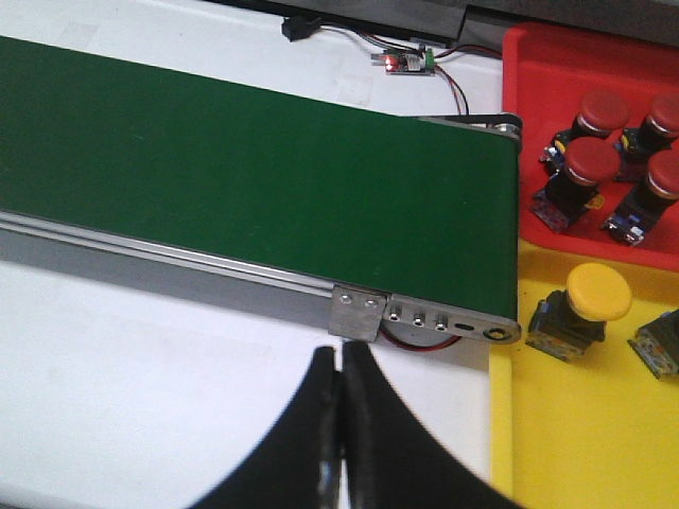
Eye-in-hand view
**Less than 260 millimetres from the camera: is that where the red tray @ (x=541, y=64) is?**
Nope

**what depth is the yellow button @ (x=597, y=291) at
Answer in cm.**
31.1

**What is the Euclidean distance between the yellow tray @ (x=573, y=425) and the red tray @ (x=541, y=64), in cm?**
35.2

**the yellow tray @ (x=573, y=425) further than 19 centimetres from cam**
Yep

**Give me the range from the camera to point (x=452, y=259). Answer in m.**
0.325

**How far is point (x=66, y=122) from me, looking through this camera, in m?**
0.362

